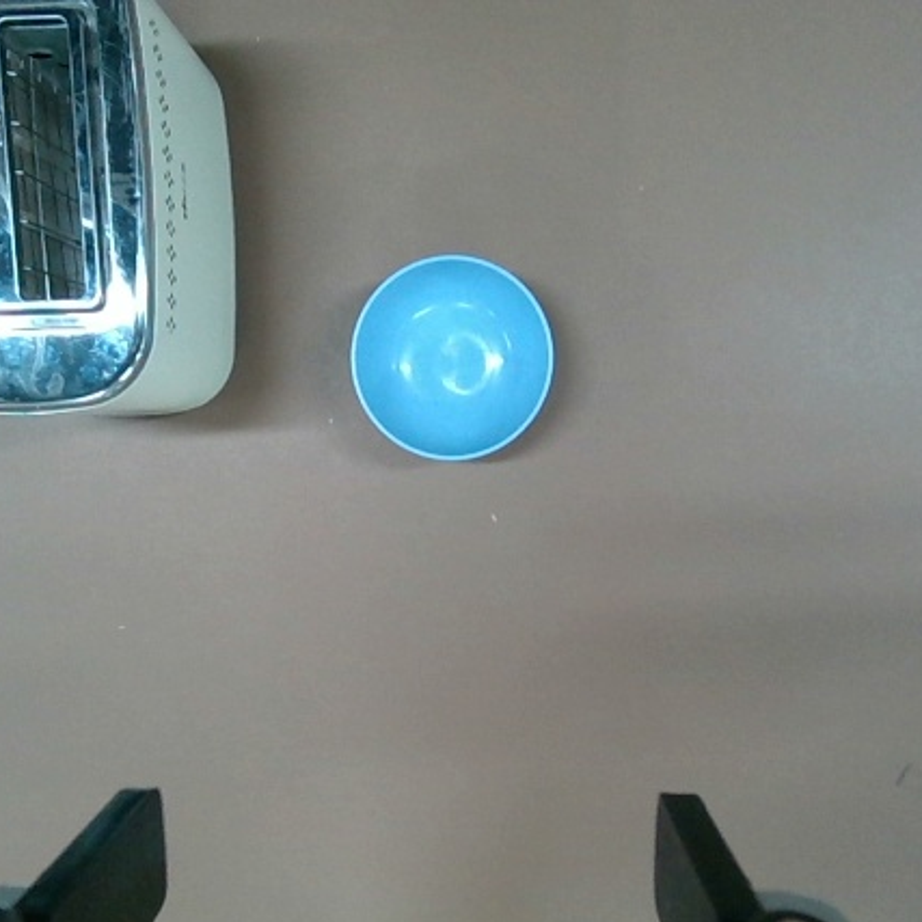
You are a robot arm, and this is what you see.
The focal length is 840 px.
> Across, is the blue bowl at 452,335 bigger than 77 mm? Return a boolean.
true
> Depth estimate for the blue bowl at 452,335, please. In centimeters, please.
58.7 cm
